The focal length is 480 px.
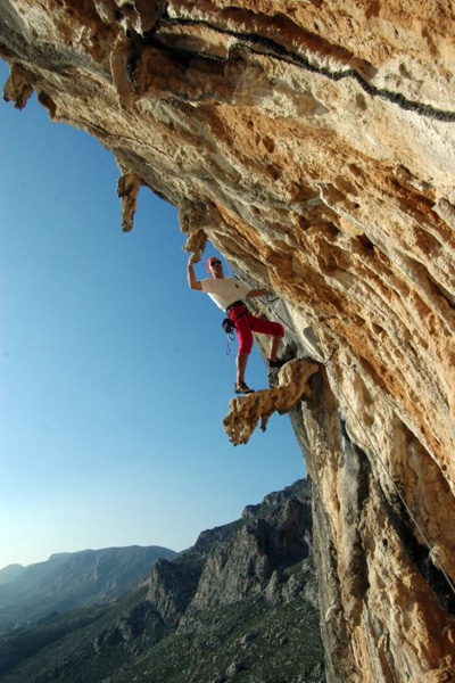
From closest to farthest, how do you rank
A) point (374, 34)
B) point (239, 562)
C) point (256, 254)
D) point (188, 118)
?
point (374, 34) → point (188, 118) → point (256, 254) → point (239, 562)

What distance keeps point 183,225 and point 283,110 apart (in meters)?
4.52

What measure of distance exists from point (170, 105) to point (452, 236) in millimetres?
3647

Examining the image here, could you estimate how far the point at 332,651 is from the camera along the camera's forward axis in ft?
27.9

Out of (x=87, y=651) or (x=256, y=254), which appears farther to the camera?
(x=87, y=651)

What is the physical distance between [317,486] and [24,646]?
8087 centimetres

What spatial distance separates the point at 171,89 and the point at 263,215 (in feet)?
7.90

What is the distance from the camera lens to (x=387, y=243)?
4602 millimetres

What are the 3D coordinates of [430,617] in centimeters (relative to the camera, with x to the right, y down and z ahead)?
(274, 373, 654)

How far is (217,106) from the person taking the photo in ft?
17.3

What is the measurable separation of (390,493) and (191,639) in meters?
49.5

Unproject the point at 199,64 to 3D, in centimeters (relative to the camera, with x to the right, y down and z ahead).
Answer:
(-25, -246, 429)

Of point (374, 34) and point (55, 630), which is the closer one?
point (374, 34)

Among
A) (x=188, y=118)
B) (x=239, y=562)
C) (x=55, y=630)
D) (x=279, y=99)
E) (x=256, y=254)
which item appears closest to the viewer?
(x=279, y=99)

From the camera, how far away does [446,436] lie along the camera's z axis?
5.30 m

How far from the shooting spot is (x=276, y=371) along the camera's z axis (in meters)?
11.6

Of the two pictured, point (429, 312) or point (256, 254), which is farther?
point (256, 254)

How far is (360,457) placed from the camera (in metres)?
8.38

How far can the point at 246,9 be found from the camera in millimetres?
3484

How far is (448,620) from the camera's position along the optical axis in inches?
255

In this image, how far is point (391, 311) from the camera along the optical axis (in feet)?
18.6

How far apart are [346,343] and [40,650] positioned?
79.3m

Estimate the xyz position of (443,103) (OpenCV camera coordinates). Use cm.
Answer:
(116, -128, 259)
